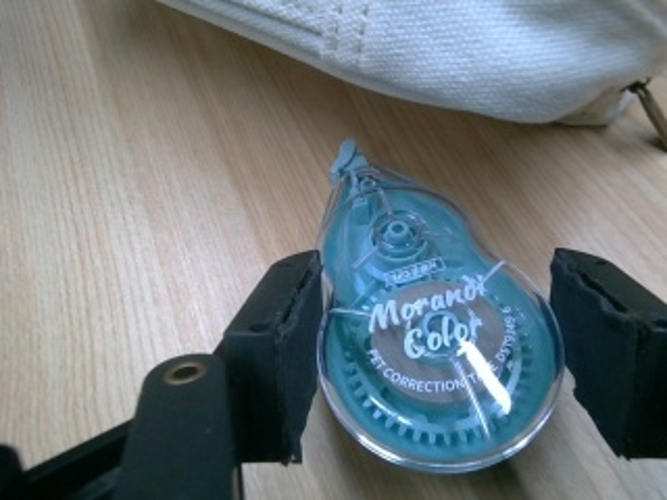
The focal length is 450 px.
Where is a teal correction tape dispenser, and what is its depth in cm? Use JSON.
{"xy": [442, 348], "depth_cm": 8.2}
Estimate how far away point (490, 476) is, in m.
0.101
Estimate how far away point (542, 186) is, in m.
0.140
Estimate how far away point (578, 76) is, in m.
0.076
